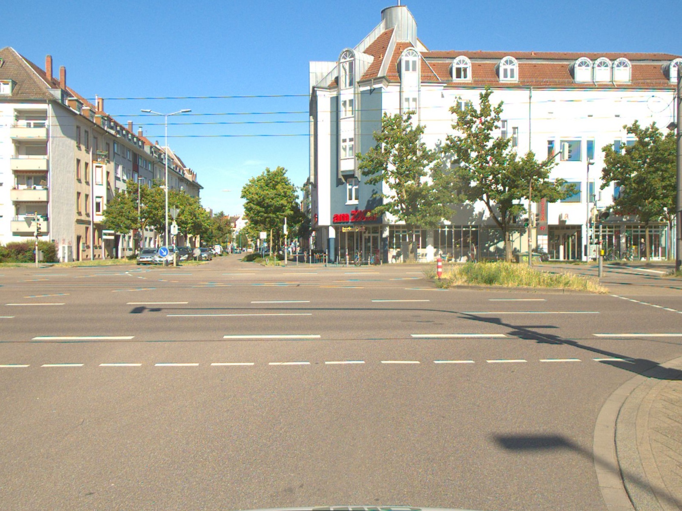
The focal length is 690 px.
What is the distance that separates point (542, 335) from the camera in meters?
11.1

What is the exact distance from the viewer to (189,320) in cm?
1308

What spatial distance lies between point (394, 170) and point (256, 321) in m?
34.7

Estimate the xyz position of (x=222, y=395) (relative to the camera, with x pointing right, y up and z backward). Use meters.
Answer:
(-1.18, -1.34, -6.87)

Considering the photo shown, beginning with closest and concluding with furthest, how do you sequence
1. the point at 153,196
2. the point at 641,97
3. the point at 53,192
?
the point at 641,97, the point at 53,192, the point at 153,196

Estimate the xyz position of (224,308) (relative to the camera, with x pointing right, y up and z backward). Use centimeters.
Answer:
(-259, -113, -1525)

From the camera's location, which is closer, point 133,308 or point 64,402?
point 64,402

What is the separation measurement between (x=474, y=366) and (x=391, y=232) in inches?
2112

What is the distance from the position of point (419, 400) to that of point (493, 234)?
2036 inches

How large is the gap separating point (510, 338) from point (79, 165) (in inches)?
2629

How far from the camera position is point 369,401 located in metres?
6.67

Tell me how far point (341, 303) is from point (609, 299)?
684cm

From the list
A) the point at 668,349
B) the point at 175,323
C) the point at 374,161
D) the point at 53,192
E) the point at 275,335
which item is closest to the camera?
the point at 668,349

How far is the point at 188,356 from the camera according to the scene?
29.9ft

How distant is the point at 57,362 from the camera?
8616mm

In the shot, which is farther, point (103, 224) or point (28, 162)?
point (103, 224)

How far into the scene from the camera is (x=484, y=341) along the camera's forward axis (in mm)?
10381

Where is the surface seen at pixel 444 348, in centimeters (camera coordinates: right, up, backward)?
(144, -124, -962)

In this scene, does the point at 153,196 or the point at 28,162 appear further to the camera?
the point at 153,196

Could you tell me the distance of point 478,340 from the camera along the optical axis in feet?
34.2

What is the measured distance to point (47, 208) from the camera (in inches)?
2469

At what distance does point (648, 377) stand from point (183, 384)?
202 inches

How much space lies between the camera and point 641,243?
5586cm
